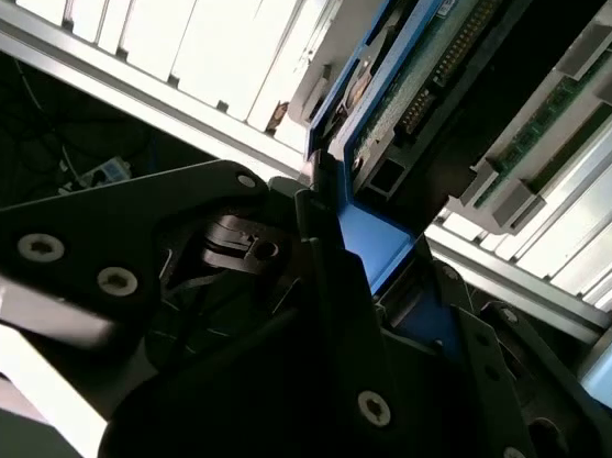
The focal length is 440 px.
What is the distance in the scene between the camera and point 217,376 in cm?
6.8

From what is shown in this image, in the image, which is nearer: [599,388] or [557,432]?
[557,432]

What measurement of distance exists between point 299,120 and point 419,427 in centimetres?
27.6

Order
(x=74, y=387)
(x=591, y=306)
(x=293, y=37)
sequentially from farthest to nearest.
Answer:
(x=591, y=306) → (x=293, y=37) → (x=74, y=387)

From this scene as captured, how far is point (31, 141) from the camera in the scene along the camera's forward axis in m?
1.245

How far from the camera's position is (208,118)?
335mm

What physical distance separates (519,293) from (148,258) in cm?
39.7

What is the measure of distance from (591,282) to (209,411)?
1.402ft

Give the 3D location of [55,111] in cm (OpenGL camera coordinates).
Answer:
(-68.7, 32.3, -120.0)

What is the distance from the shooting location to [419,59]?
129mm

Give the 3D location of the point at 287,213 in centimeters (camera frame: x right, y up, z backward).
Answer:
(-0.5, 0.4, -11.7)

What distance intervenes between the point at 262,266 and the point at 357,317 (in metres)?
0.036

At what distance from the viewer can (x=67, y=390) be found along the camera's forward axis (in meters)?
0.064

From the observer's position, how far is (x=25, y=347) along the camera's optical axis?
2.60 inches

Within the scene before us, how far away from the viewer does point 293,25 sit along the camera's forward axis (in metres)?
0.298

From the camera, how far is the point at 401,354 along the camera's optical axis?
89 millimetres

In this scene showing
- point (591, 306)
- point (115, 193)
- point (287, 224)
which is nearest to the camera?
point (115, 193)

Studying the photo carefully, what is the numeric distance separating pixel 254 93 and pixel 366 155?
21.0 cm

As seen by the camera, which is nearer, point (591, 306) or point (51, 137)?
point (591, 306)

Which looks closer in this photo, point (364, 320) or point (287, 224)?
point (364, 320)

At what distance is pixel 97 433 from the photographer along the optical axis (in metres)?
0.063

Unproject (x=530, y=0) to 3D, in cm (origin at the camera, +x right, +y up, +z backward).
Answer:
(5.2, 5.3, -9.8)
